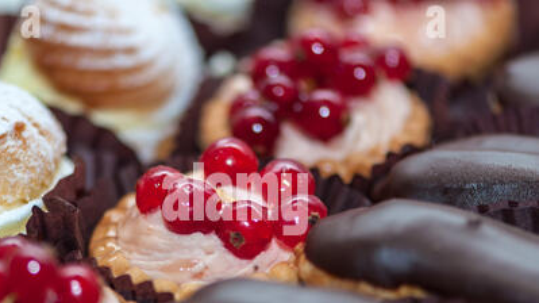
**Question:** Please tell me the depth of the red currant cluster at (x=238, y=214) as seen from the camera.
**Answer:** 18.4 cm

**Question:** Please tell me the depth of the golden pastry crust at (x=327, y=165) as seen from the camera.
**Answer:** 22.5 cm

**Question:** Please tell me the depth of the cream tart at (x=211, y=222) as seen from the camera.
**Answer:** 18.9 cm

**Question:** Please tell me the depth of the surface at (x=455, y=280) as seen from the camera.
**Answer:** 16.3 cm

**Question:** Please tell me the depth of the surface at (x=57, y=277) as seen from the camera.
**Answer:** 16.2 cm

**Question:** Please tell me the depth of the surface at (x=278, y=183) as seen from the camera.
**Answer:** 19.5 cm

